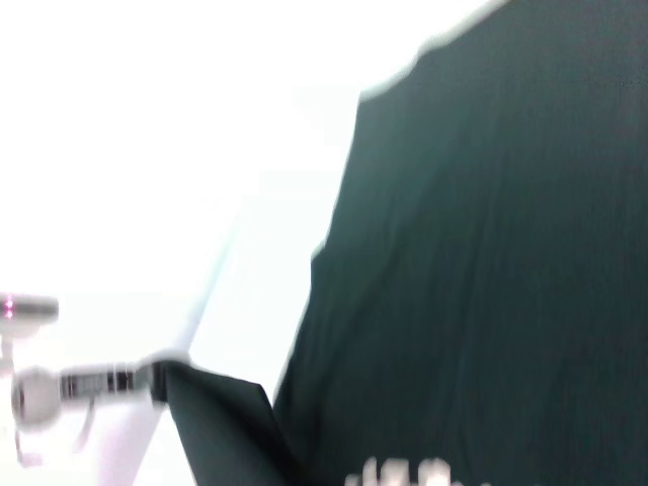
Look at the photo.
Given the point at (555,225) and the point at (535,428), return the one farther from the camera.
the point at (555,225)

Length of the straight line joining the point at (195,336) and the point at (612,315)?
roughly 67.2 centimeters

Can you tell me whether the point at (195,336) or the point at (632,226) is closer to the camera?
the point at (632,226)

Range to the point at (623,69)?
roughly 44.5 centimeters

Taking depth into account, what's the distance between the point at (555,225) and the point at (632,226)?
roughly 5.8 centimeters

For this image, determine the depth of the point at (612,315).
roughly 36.7 centimeters

